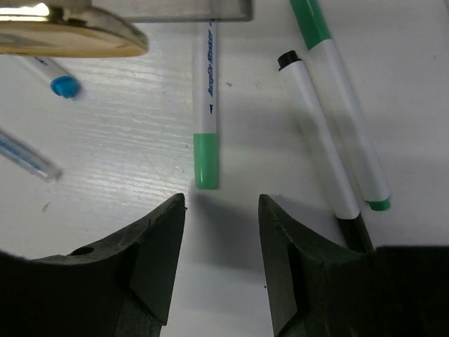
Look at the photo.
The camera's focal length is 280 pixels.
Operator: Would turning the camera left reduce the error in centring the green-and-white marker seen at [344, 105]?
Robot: no
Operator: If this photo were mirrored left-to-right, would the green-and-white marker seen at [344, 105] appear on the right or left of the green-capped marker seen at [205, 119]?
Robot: left
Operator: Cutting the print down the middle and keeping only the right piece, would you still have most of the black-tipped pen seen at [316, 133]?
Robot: yes
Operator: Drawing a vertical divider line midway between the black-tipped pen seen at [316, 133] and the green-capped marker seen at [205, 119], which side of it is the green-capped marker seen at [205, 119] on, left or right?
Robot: left
